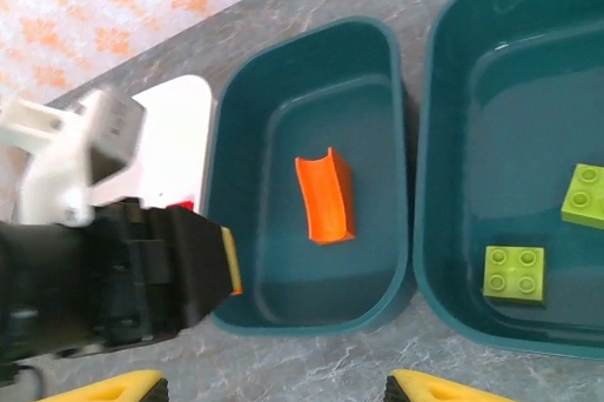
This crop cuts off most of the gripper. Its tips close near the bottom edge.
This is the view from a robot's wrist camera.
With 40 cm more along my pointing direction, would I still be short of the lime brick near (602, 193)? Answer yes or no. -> No.
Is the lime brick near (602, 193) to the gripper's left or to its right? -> Right.
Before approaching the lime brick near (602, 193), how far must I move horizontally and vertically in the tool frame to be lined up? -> 18.9 cm to the right, 3.0 cm down.
